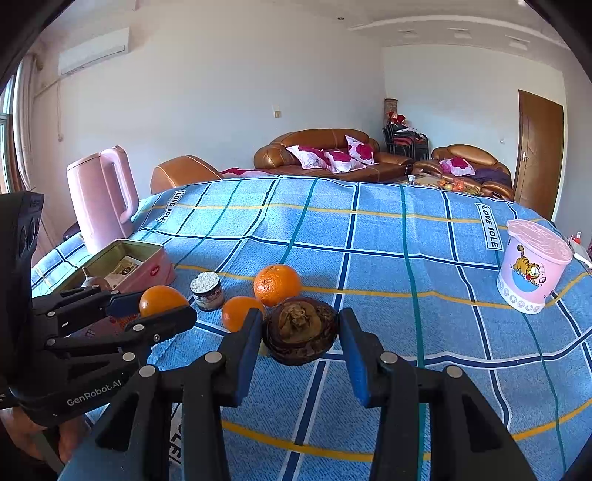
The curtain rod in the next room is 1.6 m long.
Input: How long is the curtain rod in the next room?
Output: The curtain rod in the next room is 1.6 m long.
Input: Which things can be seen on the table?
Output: Orange fruits, pink pitcher, small jar, box, pink lidded container, blue checked cloth
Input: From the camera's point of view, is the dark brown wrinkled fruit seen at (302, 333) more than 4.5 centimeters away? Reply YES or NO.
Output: YES
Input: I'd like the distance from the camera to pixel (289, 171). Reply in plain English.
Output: Looking through the camera, pixel (289, 171) is about 207.6 centimeters away.
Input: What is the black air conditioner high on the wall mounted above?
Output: The air conditioner on the wall is white, not black.
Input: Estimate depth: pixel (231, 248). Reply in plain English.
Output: Pixel (231, 248) is at a depth of 31.8 centimeters.
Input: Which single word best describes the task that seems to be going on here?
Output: Grasping
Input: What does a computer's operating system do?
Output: It manages the computer's hardware and lets other programs run.
